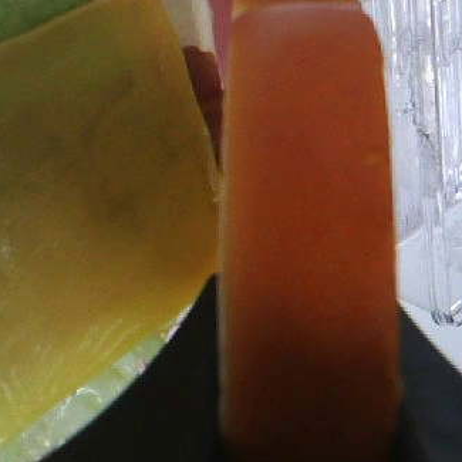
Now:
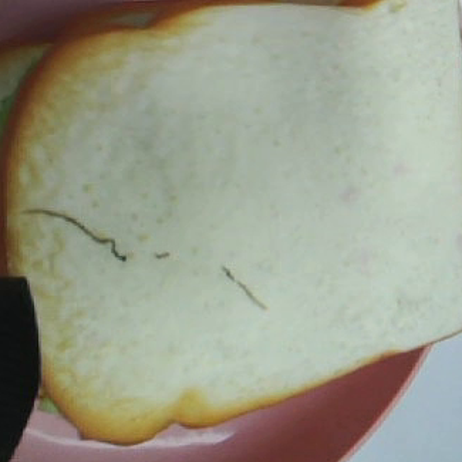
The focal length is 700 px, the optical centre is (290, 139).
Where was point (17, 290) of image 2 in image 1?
on the gripper
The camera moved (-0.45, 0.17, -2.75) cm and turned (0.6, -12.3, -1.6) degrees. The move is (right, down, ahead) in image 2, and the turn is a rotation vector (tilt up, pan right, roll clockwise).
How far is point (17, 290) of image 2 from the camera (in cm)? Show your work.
Match in image 1: it moves with the camera, so can't triangulate
Depth by eye ≈ 11.1 cm
